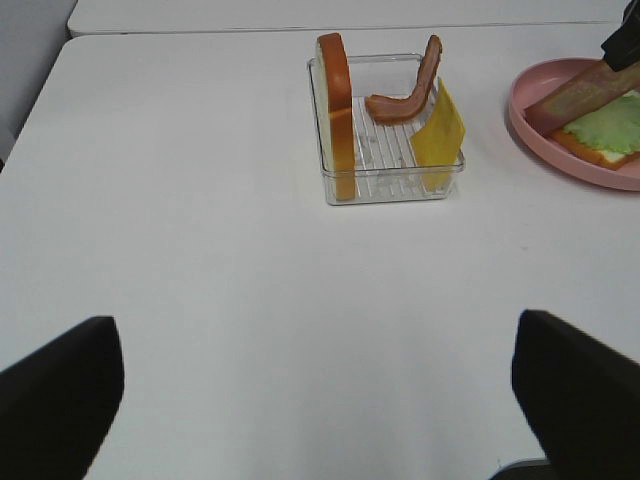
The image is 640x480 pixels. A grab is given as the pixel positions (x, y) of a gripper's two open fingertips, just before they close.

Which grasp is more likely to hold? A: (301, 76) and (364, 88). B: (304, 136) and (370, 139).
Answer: A

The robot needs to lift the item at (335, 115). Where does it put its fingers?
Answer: [[305, 95], [368, 96]]

